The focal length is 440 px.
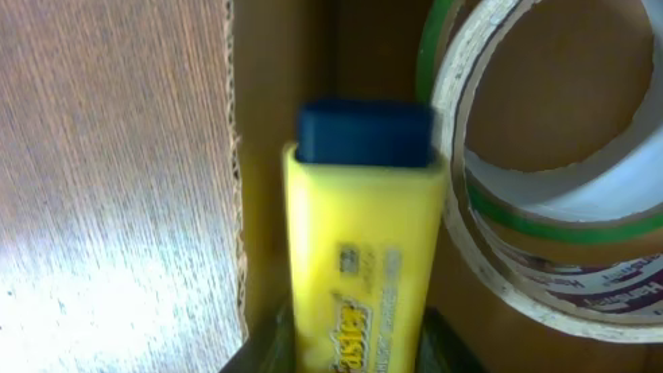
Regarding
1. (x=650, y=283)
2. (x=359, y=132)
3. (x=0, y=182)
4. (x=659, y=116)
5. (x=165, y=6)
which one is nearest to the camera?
(x=359, y=132)

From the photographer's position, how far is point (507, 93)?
0.158 metres

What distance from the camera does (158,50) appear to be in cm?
17.3

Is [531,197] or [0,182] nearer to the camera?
[531,197]

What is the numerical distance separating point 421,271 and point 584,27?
12.7cm

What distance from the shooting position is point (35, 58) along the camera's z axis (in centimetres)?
18.1

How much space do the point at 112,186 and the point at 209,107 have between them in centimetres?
5.8

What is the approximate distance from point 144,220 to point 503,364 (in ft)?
0.555

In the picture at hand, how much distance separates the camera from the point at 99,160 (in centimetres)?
19.1

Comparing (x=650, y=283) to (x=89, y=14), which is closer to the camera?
(x=650, y=283)

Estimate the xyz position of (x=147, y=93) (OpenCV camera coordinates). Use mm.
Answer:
(-74, -38, 179)

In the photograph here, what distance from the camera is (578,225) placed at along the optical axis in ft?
0.390

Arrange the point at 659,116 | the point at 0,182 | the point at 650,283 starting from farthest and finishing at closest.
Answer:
the point at 0,182 → the point at 659,116 → the point at 650,283

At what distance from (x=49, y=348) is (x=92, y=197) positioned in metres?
0.087

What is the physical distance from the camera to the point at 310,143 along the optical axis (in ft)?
0.220

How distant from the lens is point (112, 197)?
0.639ft

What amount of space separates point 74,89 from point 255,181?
0.444 ft

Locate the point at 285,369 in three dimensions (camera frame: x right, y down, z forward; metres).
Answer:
(-0.008, 0.034, 0.083)

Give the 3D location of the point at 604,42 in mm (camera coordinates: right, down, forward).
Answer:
(98, -51, 148)

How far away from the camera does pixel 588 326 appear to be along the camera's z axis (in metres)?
0.098

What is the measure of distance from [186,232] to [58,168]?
0.061 meters

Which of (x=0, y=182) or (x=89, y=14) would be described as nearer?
(x=89, y=14)

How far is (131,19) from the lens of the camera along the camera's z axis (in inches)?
6.73
